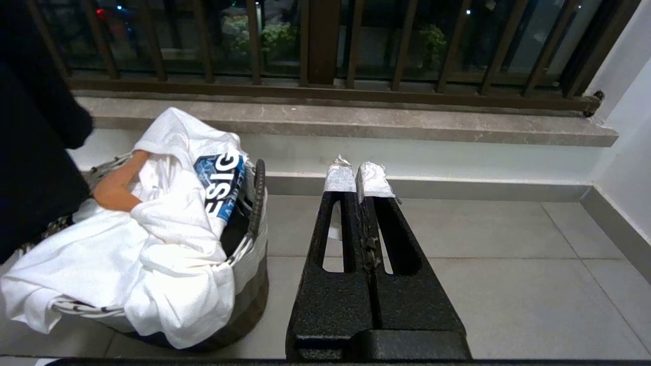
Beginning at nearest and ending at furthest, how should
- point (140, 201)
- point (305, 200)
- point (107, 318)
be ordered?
point (107, 318) → point (140, 201) → point (305, 200)

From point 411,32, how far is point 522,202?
617 mm

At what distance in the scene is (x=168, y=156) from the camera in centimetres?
60.6

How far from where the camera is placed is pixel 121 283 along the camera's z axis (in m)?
0.445

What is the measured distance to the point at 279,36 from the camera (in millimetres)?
837

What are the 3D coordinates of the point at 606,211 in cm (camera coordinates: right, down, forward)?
(80.0, 8.1, 94.2)

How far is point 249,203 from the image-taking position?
568 mm

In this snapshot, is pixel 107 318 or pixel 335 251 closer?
pixel 107 318

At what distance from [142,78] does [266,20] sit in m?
0.362

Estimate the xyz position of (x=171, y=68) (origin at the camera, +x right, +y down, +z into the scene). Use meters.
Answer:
(-0.420, -0.307, 0.876)

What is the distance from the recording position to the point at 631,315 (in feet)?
2.528

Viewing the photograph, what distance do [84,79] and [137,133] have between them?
0.593ft

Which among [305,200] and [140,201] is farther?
[305,200]

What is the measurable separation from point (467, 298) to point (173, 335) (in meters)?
0.645

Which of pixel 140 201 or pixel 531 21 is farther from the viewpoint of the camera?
pixel 531 21

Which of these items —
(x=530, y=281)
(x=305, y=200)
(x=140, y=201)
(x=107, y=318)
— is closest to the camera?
(x=107, y=318)

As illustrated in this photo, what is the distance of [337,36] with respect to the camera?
32.26 inches

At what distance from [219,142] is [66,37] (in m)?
0.553

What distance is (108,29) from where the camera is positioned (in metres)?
0.809

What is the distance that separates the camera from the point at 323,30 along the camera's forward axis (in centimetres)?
80.6

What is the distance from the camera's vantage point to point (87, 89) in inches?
33.86

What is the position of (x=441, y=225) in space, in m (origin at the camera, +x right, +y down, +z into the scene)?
(0.321, 0.120, 0.936)

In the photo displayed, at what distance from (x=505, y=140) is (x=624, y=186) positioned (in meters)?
0.372
